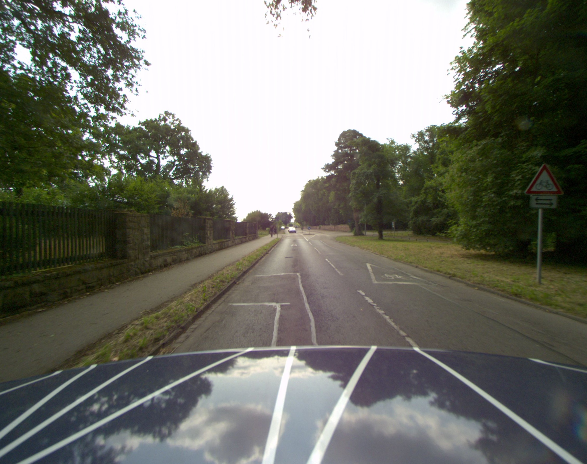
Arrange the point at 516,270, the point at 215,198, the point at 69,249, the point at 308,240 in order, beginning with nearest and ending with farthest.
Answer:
1. the point at 69,249
2. the point at 516,270
3. the point at 308,240
4. the point at 215,198

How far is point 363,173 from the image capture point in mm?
24482

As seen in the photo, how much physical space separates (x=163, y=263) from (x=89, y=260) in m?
2.81

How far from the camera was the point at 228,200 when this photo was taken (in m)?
38.6

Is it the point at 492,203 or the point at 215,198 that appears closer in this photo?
the point at 492,203

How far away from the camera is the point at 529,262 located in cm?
901

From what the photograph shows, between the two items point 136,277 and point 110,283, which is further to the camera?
point 136,277

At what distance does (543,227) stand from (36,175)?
1566cm

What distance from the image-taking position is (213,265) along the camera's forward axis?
409 inches

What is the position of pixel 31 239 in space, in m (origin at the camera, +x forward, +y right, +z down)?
(4.57, -5.03, 0.13)

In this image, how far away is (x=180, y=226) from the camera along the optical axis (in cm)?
1057

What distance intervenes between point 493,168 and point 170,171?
51.5m

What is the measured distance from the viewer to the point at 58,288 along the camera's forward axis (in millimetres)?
4870

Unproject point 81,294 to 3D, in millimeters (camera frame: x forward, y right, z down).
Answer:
(5396, -4769, 1407)

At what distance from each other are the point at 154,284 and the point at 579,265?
14.8 metres

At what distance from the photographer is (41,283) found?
15.1ft

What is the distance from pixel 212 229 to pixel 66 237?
8.88m

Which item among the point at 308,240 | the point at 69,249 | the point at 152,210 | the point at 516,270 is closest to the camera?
the point at 69,249

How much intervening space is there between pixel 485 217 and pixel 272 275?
815 centimetres

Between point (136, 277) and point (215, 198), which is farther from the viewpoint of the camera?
point (215, 198)

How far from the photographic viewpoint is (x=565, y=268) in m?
8.19

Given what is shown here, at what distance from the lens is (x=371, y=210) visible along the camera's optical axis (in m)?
26.0

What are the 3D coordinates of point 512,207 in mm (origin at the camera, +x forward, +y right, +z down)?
(8117, 7458, -845)
